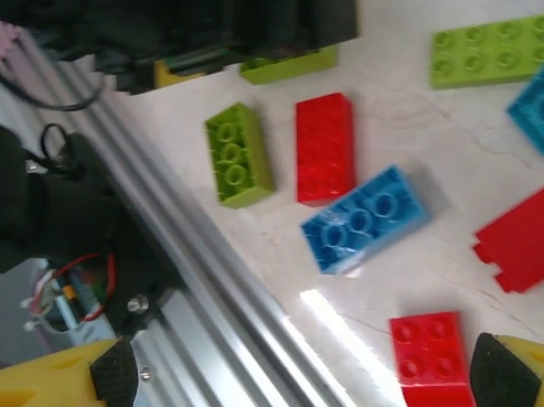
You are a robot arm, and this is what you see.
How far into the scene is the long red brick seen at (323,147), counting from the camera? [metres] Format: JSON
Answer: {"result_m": 0.254}
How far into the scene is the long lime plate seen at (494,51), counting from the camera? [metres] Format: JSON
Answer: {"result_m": 0.224}
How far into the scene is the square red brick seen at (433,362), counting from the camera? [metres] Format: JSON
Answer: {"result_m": 0.200}
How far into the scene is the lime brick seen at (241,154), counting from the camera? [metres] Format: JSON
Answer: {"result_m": 0.281}
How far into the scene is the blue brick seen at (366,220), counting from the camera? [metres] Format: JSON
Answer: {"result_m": 0.233}
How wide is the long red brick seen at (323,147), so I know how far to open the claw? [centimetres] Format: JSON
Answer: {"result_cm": 3.5}
